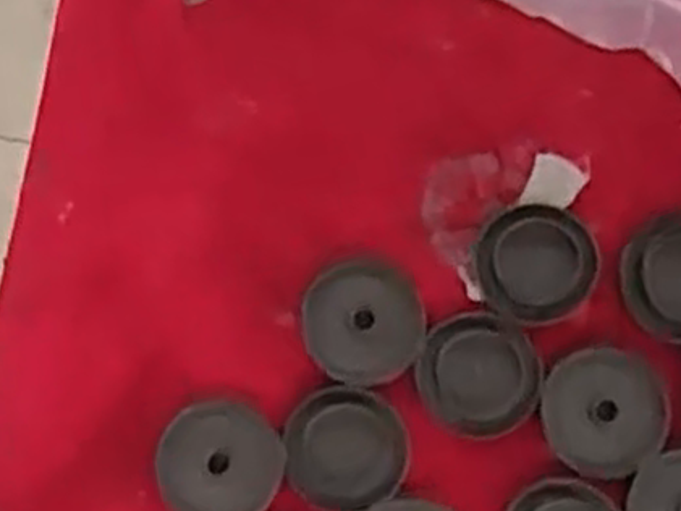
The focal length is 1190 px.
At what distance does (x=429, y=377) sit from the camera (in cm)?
32.2

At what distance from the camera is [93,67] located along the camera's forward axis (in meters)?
0.34

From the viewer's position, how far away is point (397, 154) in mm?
337

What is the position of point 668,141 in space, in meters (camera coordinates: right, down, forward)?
(0.093, -0.033, 0.343)

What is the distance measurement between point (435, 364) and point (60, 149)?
0.403ft

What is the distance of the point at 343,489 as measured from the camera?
0.32 metres

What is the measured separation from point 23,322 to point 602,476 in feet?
0.53

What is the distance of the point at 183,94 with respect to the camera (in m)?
0.34

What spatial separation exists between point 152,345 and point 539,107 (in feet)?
0.42

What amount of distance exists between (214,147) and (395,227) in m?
0.06

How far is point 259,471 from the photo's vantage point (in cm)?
31.6

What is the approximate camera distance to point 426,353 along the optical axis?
0.32 m

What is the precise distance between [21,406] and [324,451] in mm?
82

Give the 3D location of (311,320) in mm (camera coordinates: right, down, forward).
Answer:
(-8, 18, 328)

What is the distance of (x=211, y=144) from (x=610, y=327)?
12.0cm

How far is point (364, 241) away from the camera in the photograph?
0.33 metres

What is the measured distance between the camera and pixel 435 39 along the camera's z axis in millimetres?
347

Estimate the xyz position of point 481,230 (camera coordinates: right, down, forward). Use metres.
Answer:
(0.039, -0.007, 0.333)
